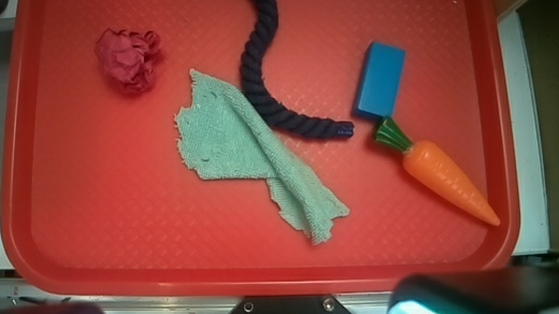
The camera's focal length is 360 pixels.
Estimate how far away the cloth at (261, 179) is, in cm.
28.9
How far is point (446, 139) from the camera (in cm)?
29.7
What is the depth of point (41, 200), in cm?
28.4
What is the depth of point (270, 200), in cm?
28.8
